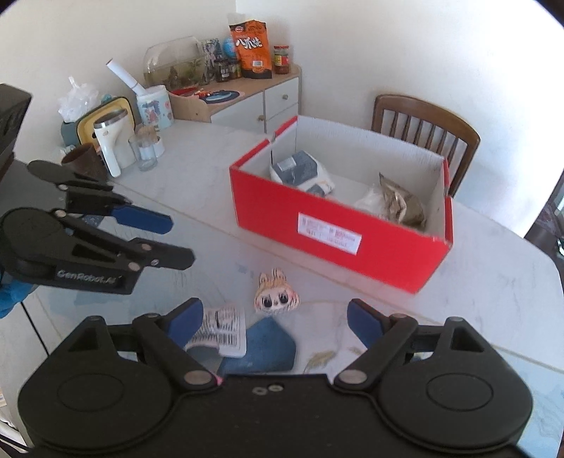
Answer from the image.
In this photo, of the small plush face toy at pixel <275, 296> and the brown mug at pixel <83, 159>, the one closer to the camera is the small plush face toy.
Measured across, the small plush face toy at pixel <275, 296> comes to 4.2cm.
